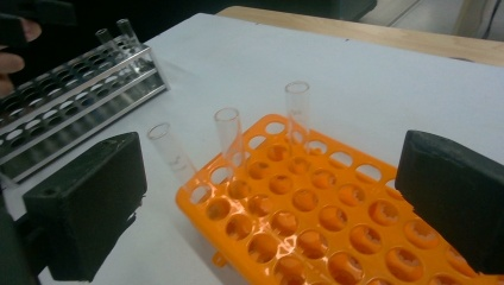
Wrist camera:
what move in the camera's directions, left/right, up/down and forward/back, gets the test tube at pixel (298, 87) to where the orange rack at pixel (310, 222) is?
right 9 mm, down 87 mm, forward 6 mm
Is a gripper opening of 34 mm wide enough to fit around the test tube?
yep
